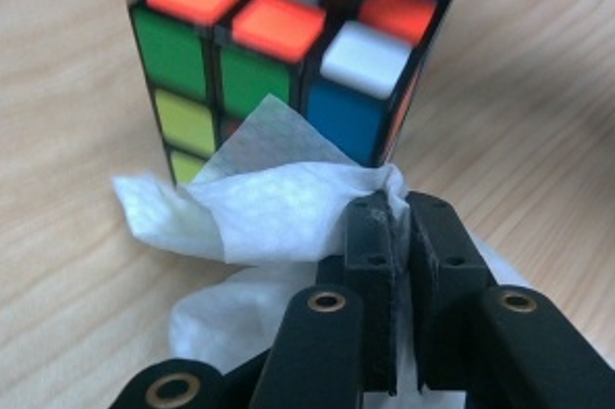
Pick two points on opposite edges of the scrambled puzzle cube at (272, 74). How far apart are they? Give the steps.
Actual size: about 6.0 cm
Edge pixels: (146, 74), (418, 74)
Apparent size = 418 - 146 = 272 px
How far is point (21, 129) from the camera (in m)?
0.132
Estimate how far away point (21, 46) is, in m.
0.149
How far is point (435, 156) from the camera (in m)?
0.154
